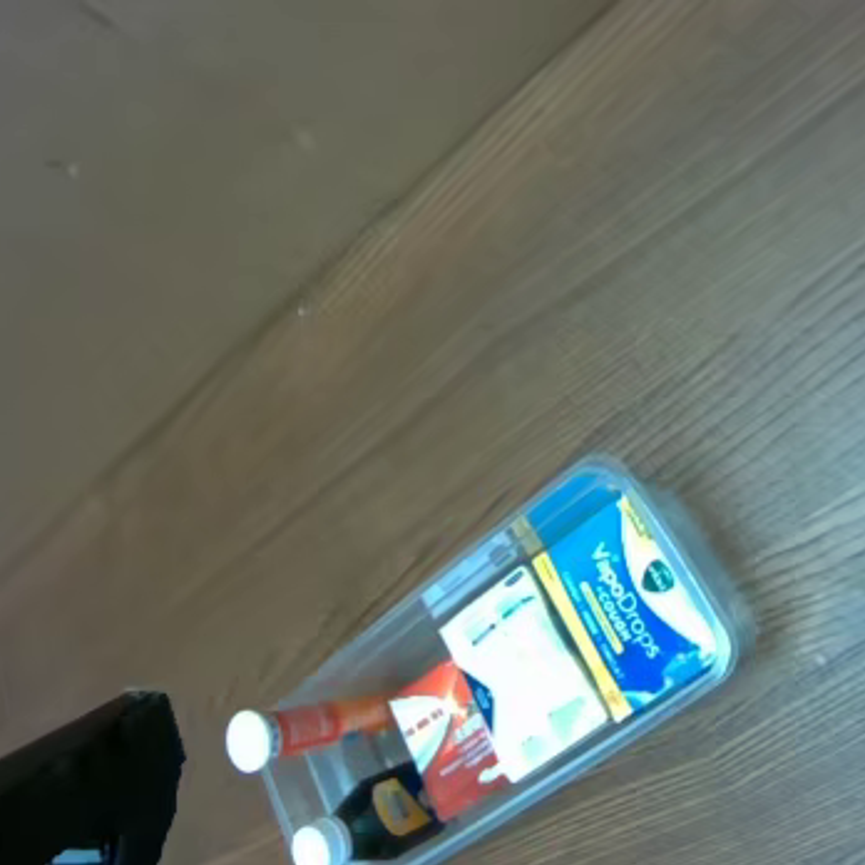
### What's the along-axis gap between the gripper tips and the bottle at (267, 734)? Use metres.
roughly 0.283 m

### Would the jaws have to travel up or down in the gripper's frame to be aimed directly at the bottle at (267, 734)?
down

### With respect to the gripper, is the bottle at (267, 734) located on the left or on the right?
left

